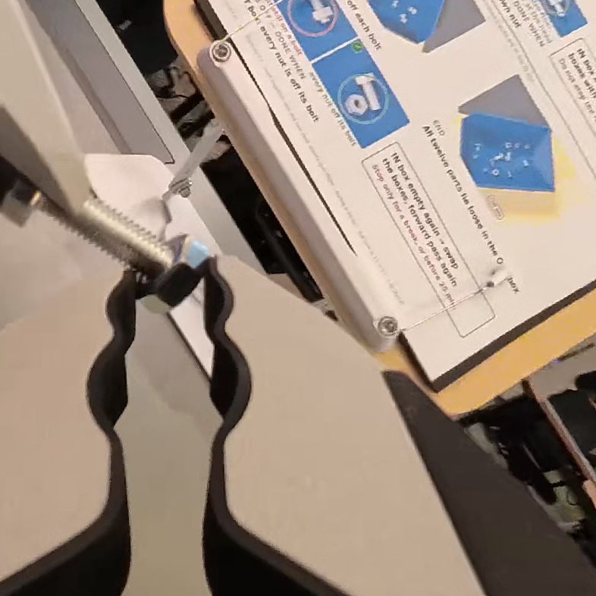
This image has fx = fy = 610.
Question: Next, the distance between point column 313, row 36 and point column 14, row 419. (in inches) No need to be exact. Use a full sentence.
Answer: The Euclidean distance from point column 313, row 36 to point column 14, row 419 measures 15 inches.

Question: What's the distance from my viewpoint to point column 14, row 419? (in inches) No need to be exact. Use a full sentence.
Answer: The distance from the camera to point column 14, row 419 comes out to 3 inches.

Question: how far away is point column 334, row 124 from the camera in this shot
(in inches) No need to be exact. Use a full sentence.
Answer: From where the picture was taken, point column 334, row 124 is about 16 inches away.

Question: Need depth of point column 299, row 352 from the camera. (in inches) No need to be exact. Use a full sentence.
Answer: Judging by eye, point column 299, row 352 is 4 inches from the camera.

Question: Would point column 313, row 36 be more than 7 inches from the camera in this shot? True or false?
Answer: true

